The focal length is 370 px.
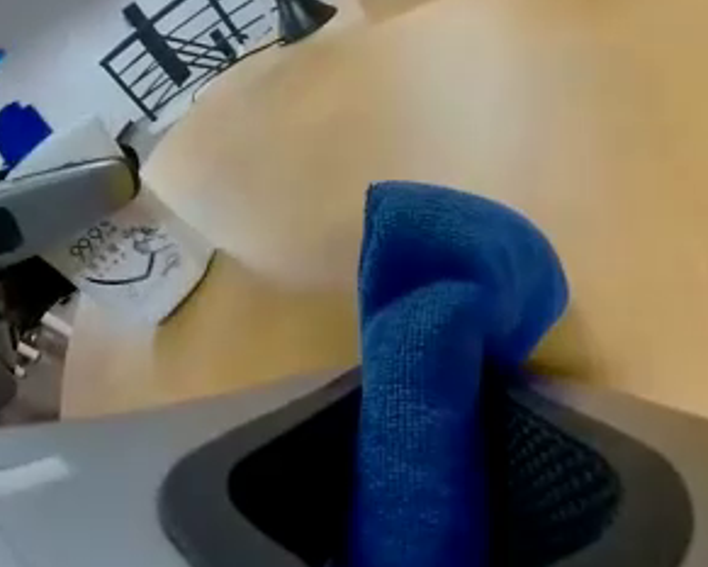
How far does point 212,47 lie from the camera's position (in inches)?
118.61

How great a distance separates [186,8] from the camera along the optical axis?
273.6 centimetres

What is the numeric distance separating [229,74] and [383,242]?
546 mm

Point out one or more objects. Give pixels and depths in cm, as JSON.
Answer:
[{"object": "cloth", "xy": [434, 383], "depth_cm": 8.7}]

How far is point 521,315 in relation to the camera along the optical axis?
10.2 centimetres

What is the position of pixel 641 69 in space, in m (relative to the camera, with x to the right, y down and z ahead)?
(0.141, -0.101, 0.125)

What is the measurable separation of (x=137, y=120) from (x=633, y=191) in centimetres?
481.9

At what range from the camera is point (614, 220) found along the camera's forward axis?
4.29 inches

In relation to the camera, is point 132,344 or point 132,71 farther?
point 132,71

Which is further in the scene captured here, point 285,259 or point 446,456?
point 285,259

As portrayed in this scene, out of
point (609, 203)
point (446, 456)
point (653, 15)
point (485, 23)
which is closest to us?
point (446, 456)

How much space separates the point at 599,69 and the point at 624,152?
65 mm

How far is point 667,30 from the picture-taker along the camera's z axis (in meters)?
0.123

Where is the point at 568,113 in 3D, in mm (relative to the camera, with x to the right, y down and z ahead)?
(100, -77, 140)

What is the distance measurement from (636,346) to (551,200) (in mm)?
65

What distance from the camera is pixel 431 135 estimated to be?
18.4 centimetres

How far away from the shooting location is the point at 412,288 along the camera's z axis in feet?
0.319

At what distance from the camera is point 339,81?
0.926ft
